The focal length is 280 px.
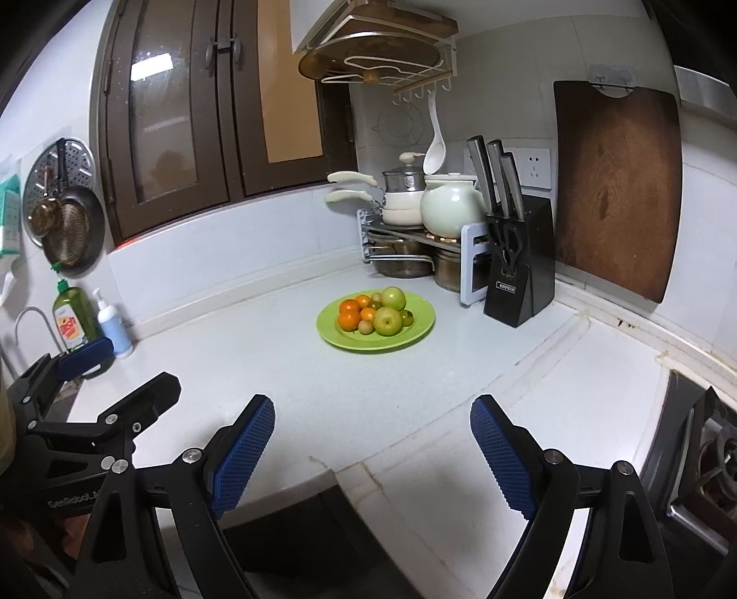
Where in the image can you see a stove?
(700, 452)

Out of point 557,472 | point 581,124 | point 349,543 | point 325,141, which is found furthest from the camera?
point 325,141

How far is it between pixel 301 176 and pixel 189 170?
331mm

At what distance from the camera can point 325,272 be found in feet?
2.663

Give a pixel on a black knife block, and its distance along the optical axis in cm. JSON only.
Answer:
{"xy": [520, 272], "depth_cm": 44.4}

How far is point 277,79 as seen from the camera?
22.86 inches

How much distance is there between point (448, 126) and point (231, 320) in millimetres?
758

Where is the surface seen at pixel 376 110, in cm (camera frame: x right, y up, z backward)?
(1.0, 59.4, -66.4)

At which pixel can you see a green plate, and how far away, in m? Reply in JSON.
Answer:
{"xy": [417, 330], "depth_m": 0.480}

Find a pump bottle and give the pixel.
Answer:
[113,325]

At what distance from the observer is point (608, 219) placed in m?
0.367

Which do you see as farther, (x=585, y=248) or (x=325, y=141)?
(x=325, y=141)

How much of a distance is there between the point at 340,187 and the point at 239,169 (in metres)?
0.297

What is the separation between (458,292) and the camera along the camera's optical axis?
628mm

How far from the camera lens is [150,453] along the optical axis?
0.925 feet

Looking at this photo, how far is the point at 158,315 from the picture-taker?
599 mm

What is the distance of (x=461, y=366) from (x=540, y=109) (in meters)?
0.555

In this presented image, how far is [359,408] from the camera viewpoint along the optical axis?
36.0 cm

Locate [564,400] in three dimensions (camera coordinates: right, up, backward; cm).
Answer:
(26.4, -11.6, -31.4)

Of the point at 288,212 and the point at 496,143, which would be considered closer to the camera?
the point at 496,143

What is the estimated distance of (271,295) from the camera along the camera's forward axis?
2.376 ft

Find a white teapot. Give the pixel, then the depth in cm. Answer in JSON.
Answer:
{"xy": [454, 207], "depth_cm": 50.1}
